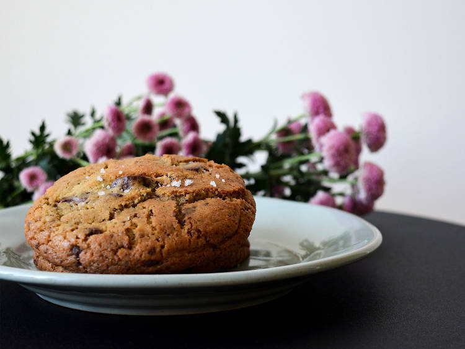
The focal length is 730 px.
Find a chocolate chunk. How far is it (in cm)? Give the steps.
Location: (132, 182)
Edges: (111, 183), (153, 181)
Span in pixels = sqrt((153 - 111)^2 + (183 - 181)^2) = 42 px
Actual span ≈ 1.8 cm
Distance = focal length * actual span / span in pixels = 730 * 1.8 / 42 = 31.3 cm
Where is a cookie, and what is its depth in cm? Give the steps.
Location: (143, 218)
Edges: (24, 225), (255, 210)
Span in pixels = sqrt((255 - 24)^2 + (225 - 210)^2) = 231 px
Actual span ≈ 9.7 cm
Distance = focal length * actual span / span in pixels = 730 * 9.7 / 231 = 30.7 cm
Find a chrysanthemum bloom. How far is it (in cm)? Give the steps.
Location: (337, 151)
Edges: (333, 130), (342, 174)
Span in pixels = sqrt((342 - 333)^2 + (174 - 130)^2) = 45 px
Actual span ≈ 2.6 cm
Distance = focal length * actual span / span in pixels = 730 * 2.6 / 45 = 42.2 cm
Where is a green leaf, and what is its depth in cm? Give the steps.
Location: (230, 143)
Edges: (225, 113), (232, 168)
Span in pixels = sqrt((232 - 225)^2 + (168 - 113)^2) = 55 px
Actual span ≈ 3.5 cm
Distance = focal length * actual span / span in pixels = 730 * 3.5 / 55 = 46.5 cm
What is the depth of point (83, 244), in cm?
29.4
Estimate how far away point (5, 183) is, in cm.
44.7
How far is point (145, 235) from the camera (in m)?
0.296
